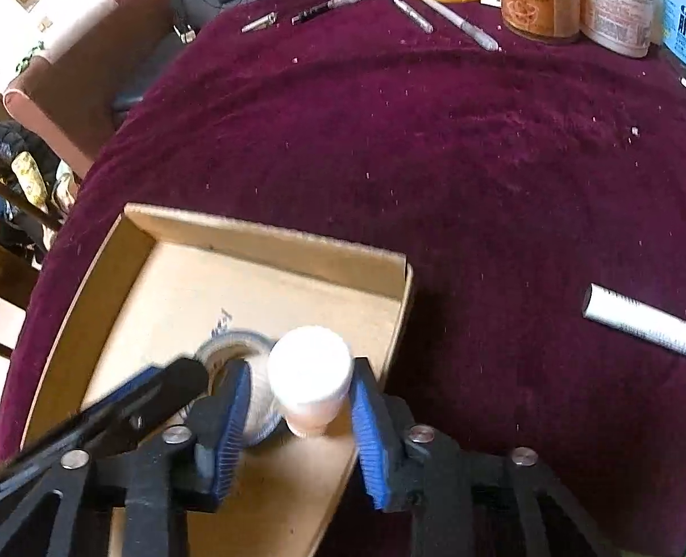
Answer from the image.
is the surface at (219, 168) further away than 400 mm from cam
Nope.
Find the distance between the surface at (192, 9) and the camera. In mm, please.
Estimated at 1012 mm.
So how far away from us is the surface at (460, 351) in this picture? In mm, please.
Roughly 150 mm.
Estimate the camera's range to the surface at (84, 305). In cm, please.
Its depth is about 18.7 cm.
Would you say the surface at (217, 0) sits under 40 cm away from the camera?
Nope.
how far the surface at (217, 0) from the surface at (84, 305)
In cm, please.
139.2 cm or so.
